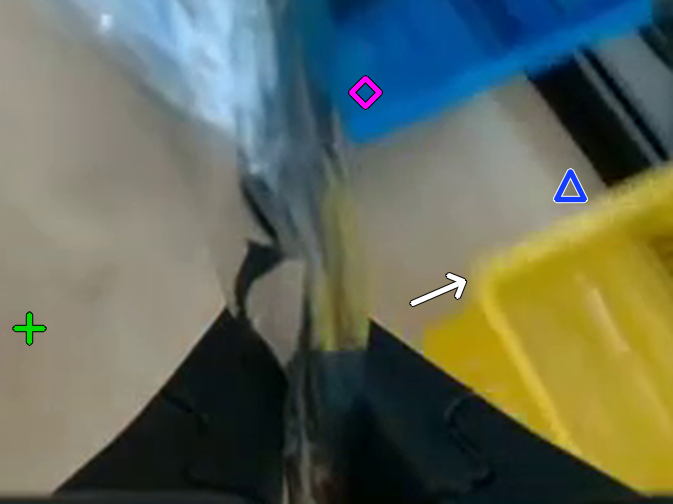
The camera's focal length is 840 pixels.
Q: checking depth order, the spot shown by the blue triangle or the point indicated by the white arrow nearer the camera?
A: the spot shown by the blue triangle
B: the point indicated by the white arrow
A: B
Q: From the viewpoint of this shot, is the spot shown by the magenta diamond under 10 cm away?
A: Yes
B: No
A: B
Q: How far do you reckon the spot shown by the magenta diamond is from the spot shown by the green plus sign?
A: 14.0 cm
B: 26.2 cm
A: A
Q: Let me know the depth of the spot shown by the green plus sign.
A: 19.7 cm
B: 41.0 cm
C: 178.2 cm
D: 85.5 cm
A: A
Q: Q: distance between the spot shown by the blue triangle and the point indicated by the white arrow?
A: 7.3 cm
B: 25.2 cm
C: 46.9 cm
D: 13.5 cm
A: A
